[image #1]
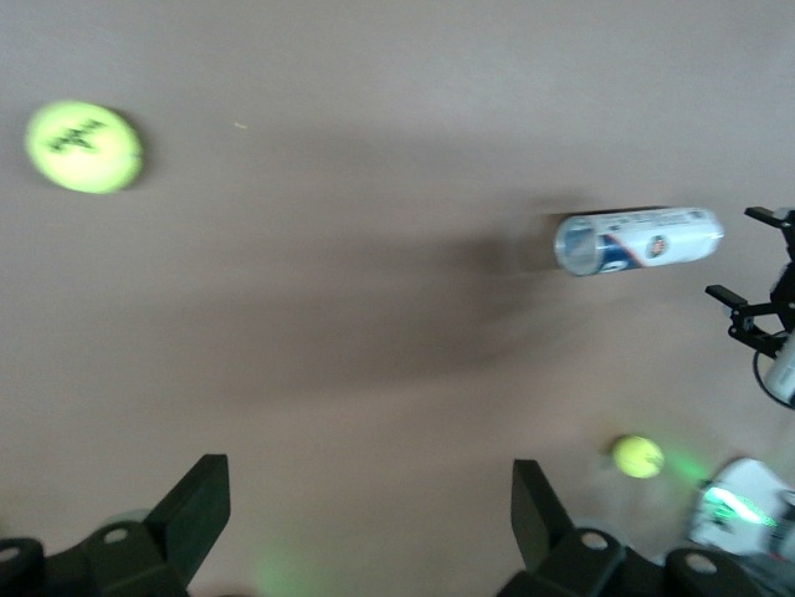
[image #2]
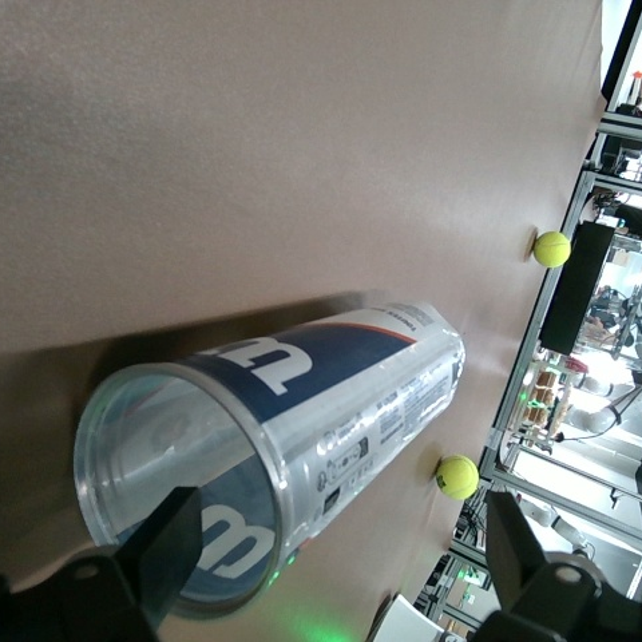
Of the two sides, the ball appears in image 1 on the left.
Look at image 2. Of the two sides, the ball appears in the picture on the right.
